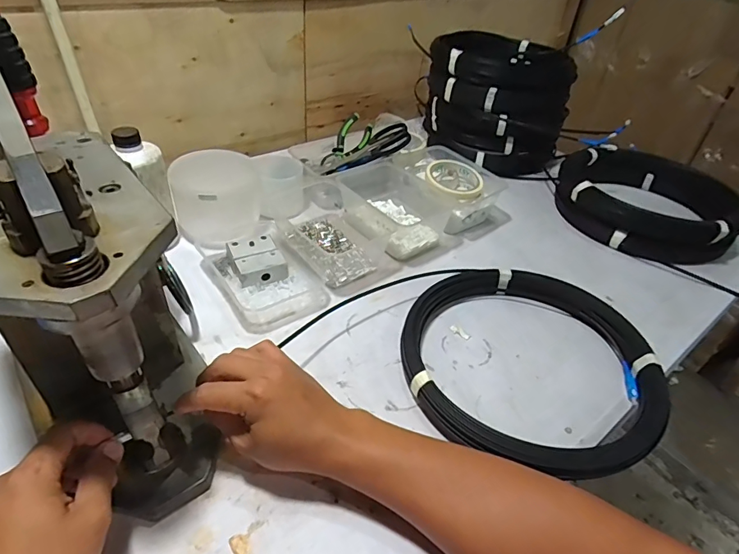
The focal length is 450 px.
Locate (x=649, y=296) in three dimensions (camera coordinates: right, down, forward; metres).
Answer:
(0.386, 0.027, 0.613)

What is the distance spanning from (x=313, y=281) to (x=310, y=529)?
1.027ft

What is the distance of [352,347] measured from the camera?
1.720ft

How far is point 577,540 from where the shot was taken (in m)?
0.300

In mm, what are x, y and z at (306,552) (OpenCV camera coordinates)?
(-49, 217, 350)

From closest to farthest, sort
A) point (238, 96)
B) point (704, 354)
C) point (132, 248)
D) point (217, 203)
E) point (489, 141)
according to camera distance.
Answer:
point (132, 248) → point (217, 203) → point (489, 141) → point (238, 96) → point (704, 354)

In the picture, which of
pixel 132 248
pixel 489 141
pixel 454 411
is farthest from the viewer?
pixel 489 141

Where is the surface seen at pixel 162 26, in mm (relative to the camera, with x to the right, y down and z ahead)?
(-353, -429, 761)

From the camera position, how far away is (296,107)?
1.013m

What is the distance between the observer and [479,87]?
0.781 metres

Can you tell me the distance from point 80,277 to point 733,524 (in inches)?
57.37

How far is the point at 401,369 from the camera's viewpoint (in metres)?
0.495

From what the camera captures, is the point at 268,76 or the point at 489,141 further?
the point at 268,76

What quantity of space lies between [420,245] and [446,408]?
0.286m

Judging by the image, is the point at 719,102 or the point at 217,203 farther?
the point at 719,102

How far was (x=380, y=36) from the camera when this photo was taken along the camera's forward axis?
999 mm

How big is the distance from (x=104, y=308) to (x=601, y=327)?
52.6 centimetres

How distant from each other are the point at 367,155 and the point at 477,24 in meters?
0.699

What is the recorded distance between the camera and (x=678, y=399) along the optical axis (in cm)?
139.1

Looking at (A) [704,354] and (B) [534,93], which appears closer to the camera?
(B) [534,93]

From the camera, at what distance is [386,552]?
352mm

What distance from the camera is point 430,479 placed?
340mm

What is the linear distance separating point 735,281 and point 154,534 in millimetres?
819
